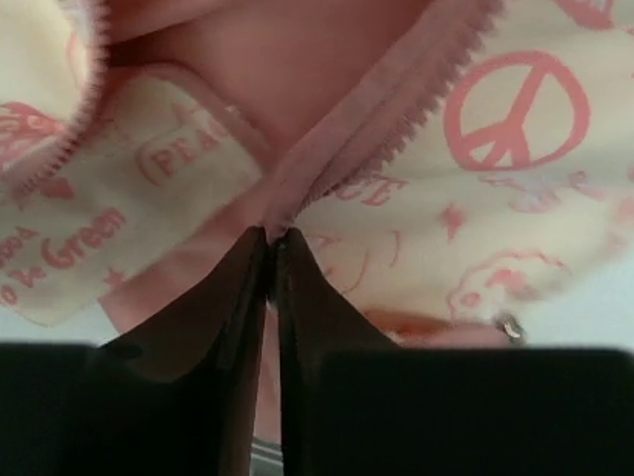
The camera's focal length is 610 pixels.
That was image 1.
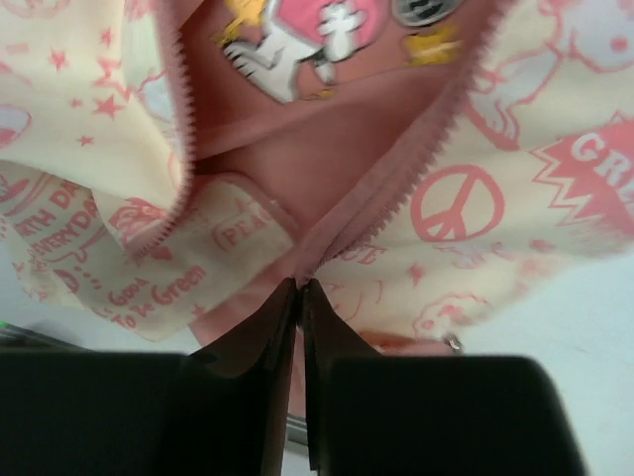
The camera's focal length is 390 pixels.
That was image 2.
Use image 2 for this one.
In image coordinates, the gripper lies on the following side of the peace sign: left.
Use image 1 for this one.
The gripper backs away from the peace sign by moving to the left.
